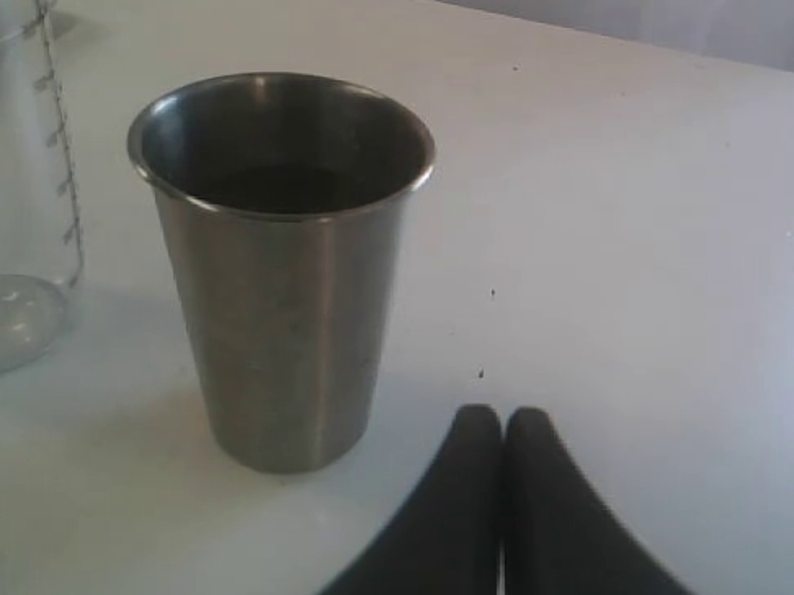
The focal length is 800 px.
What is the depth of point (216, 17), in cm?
62.9
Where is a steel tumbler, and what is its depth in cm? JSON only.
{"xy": [286, 260], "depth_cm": 22.2}
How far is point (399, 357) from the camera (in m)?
0.35
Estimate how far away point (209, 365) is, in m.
0.27
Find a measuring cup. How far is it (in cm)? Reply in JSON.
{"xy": [15, 162], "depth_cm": 27.9}
